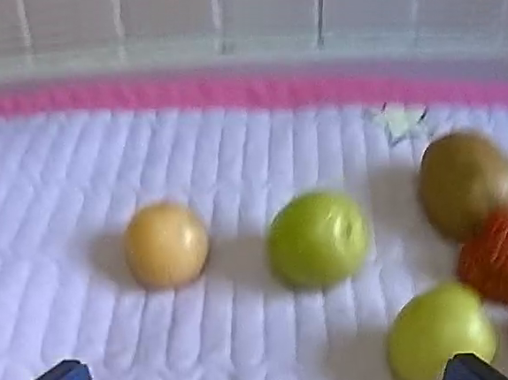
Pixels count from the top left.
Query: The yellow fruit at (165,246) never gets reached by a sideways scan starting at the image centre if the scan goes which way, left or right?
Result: right
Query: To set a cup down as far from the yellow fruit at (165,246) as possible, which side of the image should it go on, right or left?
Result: right
